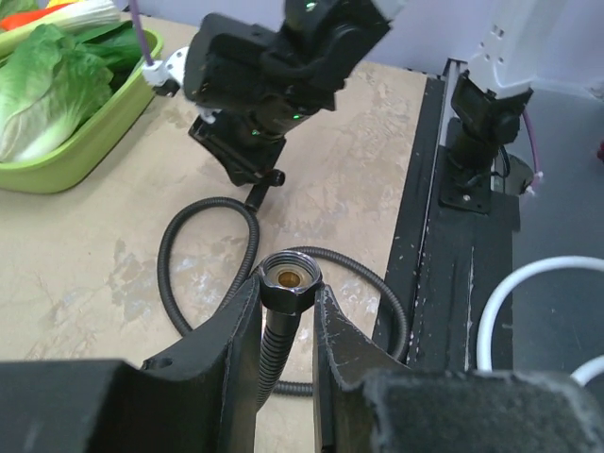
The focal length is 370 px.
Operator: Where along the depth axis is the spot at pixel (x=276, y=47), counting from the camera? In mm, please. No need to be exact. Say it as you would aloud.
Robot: Two hundred ninety-eight millimetres.
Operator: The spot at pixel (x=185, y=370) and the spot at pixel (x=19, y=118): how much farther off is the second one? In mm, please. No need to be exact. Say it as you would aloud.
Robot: Three hundred forty-nine millimetres.
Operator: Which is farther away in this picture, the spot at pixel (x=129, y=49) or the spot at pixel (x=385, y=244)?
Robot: The spot at pixel (x=129, y=49).
